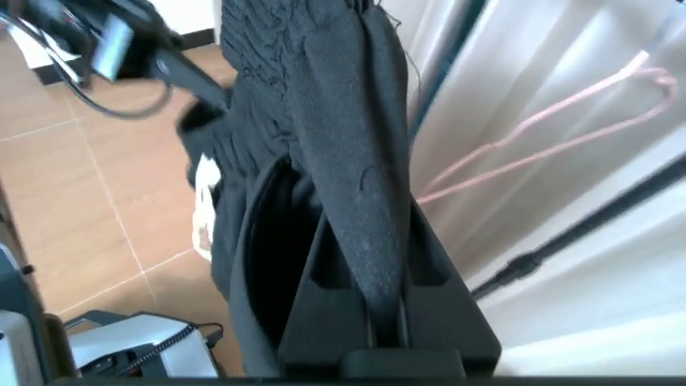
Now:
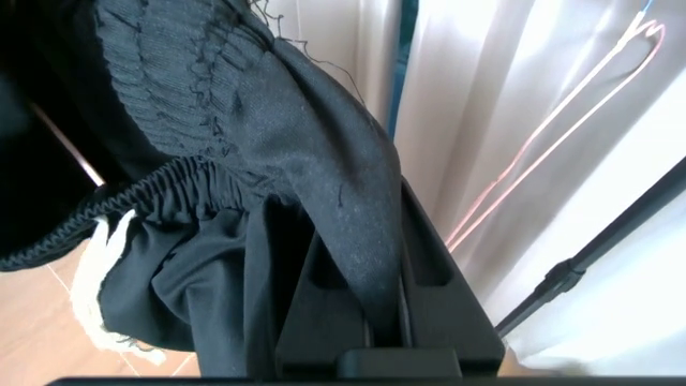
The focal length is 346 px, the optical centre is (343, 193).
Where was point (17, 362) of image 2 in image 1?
[36, 208]
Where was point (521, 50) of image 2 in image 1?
[558, 71]
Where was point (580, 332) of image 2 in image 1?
[525, 346]
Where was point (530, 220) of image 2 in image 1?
[516, 228]
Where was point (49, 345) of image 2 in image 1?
[65, 203]
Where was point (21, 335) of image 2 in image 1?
[44, 186]
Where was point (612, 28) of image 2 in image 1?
[638, 73]
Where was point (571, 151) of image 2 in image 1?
[571, 174]
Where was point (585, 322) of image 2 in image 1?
[533, 337]
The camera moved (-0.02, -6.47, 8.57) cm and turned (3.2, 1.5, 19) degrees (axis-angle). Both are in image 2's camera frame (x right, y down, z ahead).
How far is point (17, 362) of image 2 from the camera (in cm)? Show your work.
Match in image 1: (36, 208)
Lens distortion: too large to triangulate
Depth by eye ≈ 110.6 cm
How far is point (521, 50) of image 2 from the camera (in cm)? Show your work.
Match in image 1: (558, 71)
Lens distortion: small
Without the rotation = (558, 71) rotated by (-3.2, -1.5, -19) degrees = (495, 34)
Shift in x = 495 - 521 = -26 px
Pixels from centre = 495 - 343 = 152 px
Depth = (focal length · move right - pixels from centre · move ahead) / shift = (346 · (-0.02) - 152 · 8.57) / (-26) = (-6.92 - 1302.64) / (-26) = -1309.56 / (-26) = 50.4 cm
